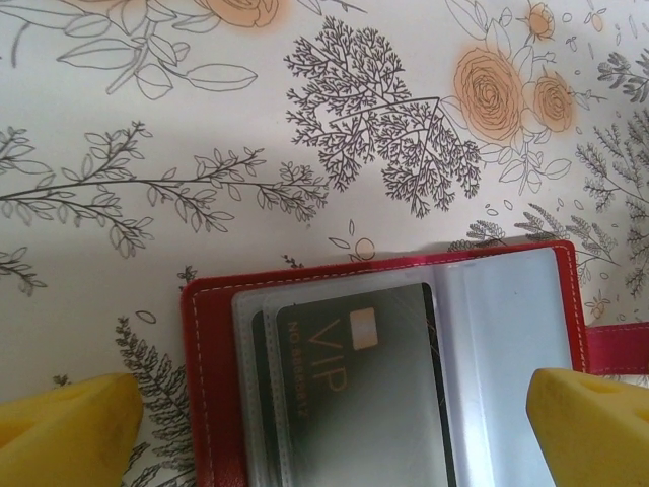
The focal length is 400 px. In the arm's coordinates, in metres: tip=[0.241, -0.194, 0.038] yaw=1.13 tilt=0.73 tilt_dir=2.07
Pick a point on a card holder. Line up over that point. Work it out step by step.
Card holder: pixel (208, 397)
Spot straight below the gripper: (316, 380)
Offset right in the picture ≈ -0.025 m
Offset up in the picture ≈ -0.003 m
Picture right, in the arm's axes = (cos(yaw), sin(yaw)) = (cos(1.13), sin(1.13)) = (0.427, 0.904)
Picture up, in the arm's axes = (-sin(yaw), cos(yaw)) = (-0.904, 0.427)
Move = offset right × picture right + offset up × picture up = -0.025 × (0.427, 0.904) + (-0.003) × (-0.904, 0.427) = (-0.008, -0.024) m
New position = tip + move = (0.241, -0.194) + (-0.008, -0.024) = (0.233, -0.218) m
Length of the move = √((-0.008)² + (-0.024)²) = 0.025 m
Lined up before the move (within 0.02 m)? 0.025 ≥ 0.02, so no
